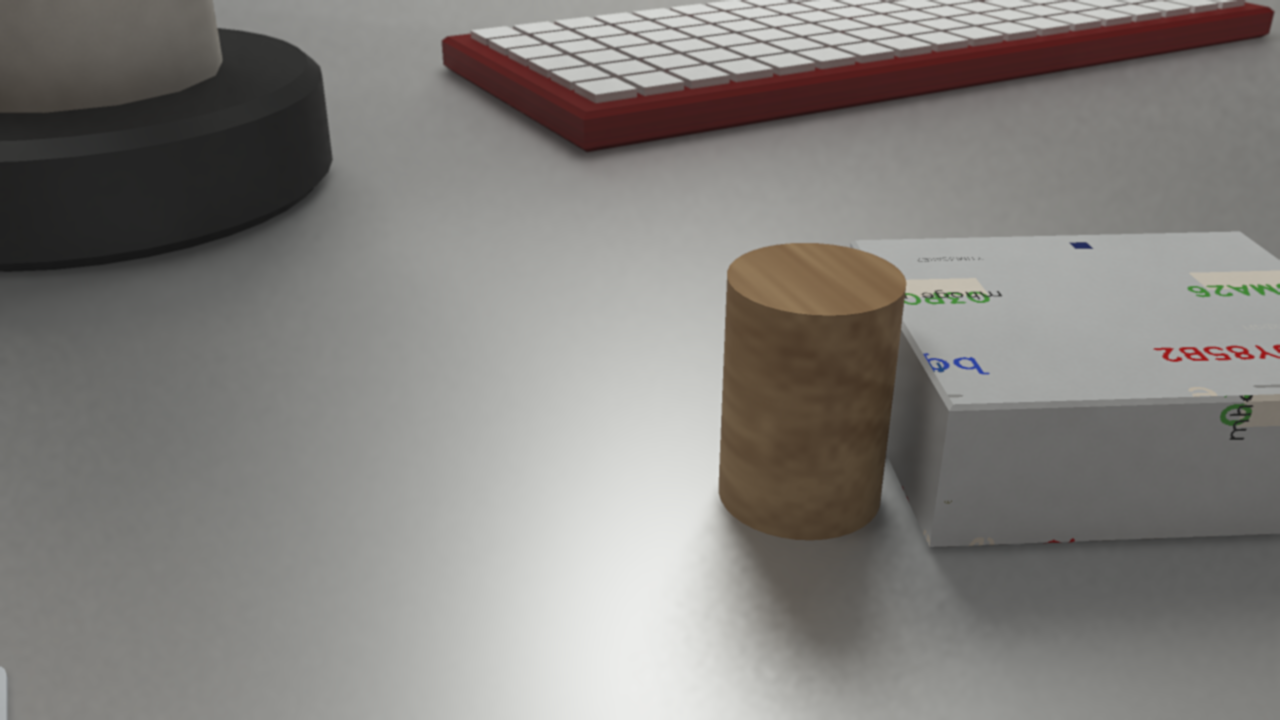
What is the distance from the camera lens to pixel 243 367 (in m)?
0.26

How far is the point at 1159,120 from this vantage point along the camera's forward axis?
17.04 inches

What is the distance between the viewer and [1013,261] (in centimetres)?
24.4

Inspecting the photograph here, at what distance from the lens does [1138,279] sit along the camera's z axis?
0.24 meters

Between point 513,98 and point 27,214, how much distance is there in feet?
0.61

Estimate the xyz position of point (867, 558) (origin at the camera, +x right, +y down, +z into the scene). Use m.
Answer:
(0.039, 0.034, 0.203)

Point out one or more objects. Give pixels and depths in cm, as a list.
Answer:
- box [1087, 387]: 19.7 cm
- cylinder [808, 387]: 19.3 cm

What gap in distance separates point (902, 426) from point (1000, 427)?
0.03 m

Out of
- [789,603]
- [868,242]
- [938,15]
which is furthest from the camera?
[938,15]

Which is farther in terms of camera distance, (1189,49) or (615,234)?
(1189,49)

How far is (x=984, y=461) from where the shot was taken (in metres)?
0.20

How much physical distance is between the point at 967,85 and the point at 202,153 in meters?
0.30

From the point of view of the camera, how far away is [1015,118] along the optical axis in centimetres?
43.5

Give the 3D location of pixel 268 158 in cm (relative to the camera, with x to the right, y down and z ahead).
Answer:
(-10.4, -5.6, 33.1)

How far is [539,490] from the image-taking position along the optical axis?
22.0cm

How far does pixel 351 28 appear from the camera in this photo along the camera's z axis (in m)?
0.56

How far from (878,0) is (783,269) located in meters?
0.38

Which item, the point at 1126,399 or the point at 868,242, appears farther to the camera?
the point at 868,242
